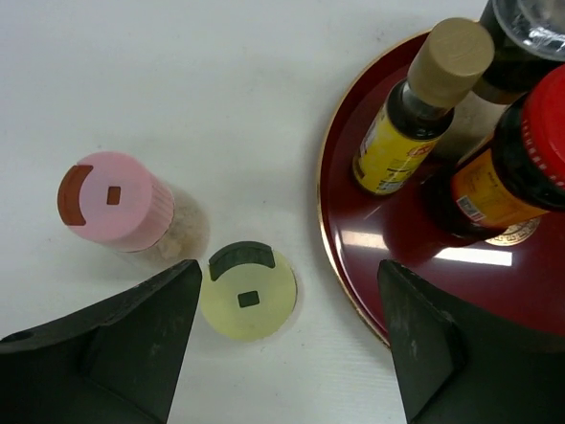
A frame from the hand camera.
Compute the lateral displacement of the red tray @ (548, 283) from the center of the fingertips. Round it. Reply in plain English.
20 cm right, roughly.
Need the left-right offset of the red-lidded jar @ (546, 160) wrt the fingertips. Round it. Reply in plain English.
Something like 11 cm right.
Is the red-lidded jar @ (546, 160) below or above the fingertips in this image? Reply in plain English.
In the image, the red-lidded jar @ (546, 160) is above the fingertips.
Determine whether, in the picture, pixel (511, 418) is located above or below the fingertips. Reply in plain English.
Pixel (511, 418) appears below the fingertips in the picture.
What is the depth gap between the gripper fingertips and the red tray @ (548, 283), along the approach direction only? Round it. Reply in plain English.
7 cm or so.
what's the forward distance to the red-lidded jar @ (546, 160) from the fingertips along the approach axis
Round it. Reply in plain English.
4 cm ahead.
